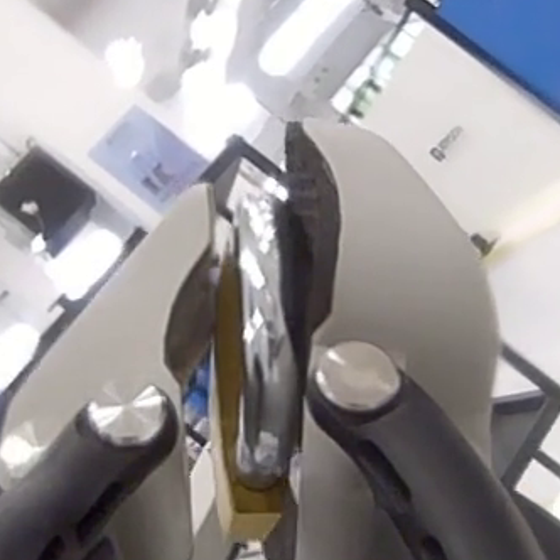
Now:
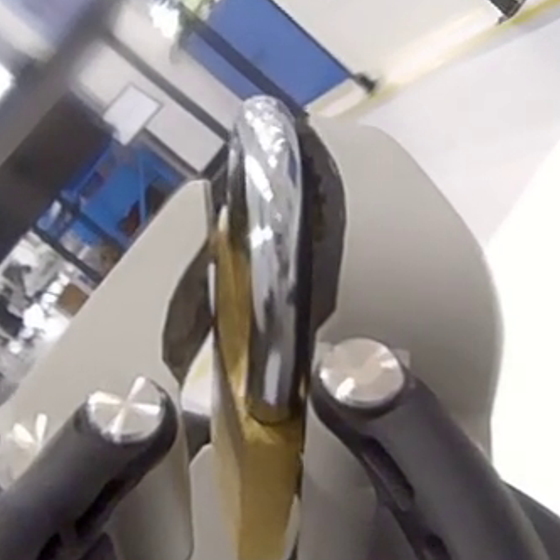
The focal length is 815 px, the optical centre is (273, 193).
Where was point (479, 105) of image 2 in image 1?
out of view
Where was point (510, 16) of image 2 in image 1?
out of view
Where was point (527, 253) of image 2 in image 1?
out of view
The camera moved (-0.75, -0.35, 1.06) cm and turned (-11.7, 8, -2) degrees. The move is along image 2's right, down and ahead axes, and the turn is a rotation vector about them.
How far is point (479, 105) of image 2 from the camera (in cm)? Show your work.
Match in image 1: out of view, so can't triangulate
Depth by eye ≈ 299.9 cm
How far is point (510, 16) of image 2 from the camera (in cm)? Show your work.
Match in image 1: out of view, so can't triangulate
Depth by eye ≈ 333.6 cm
